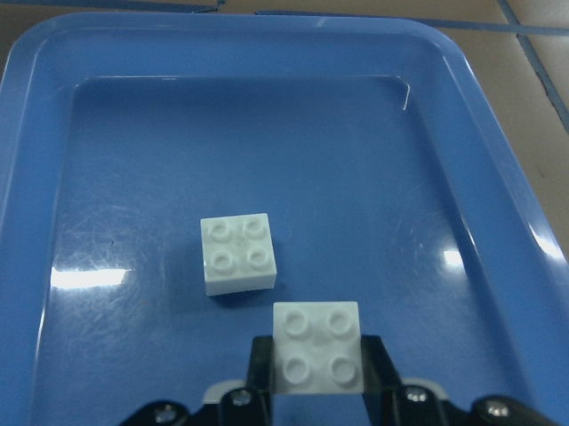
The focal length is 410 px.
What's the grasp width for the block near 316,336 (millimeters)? 30 mm
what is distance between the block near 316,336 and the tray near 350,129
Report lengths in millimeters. 150 mm
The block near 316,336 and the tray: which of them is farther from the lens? the tray
